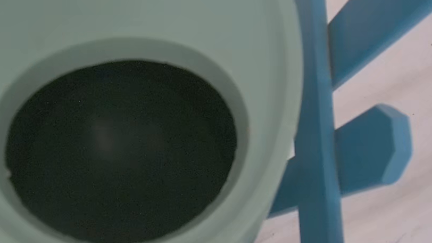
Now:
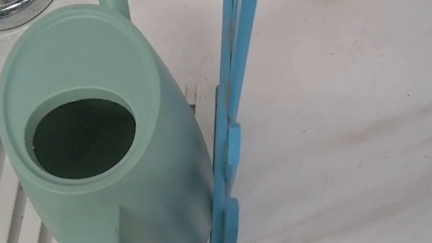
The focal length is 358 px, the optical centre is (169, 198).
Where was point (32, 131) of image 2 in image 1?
[4, 135]
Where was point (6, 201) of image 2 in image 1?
out of view
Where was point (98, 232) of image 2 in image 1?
out of view
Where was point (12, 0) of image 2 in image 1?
out of view
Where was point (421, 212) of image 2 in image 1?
out of view
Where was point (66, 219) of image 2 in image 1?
out of view
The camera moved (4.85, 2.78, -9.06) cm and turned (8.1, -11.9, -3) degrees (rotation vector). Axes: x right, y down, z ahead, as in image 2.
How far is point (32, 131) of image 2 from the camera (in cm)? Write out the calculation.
In image 1: (4, 135)
Lens distortion: small, but non-square pixels can throw off triangulation
Estimated depth ≈ 17.6 cm
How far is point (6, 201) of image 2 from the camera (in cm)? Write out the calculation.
In image 1: out of view, so can't triangulate
Estimated depth ≈ 35.3 cm
